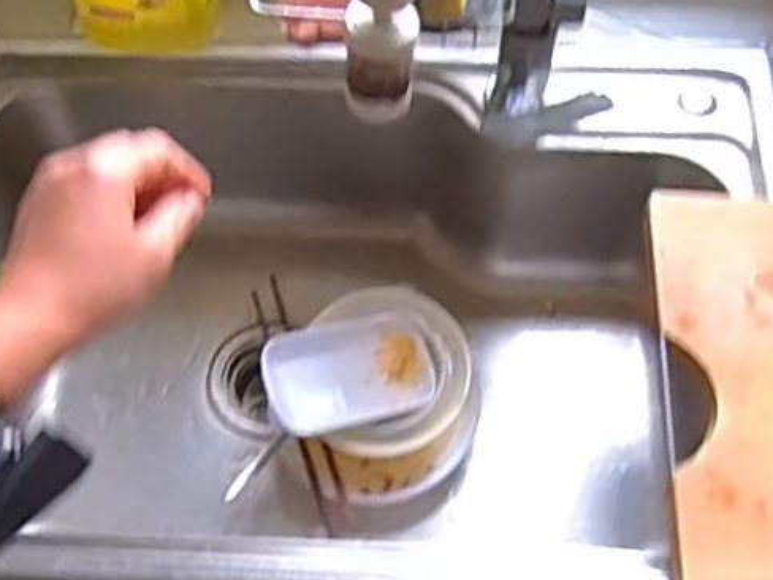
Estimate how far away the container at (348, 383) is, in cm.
79.1
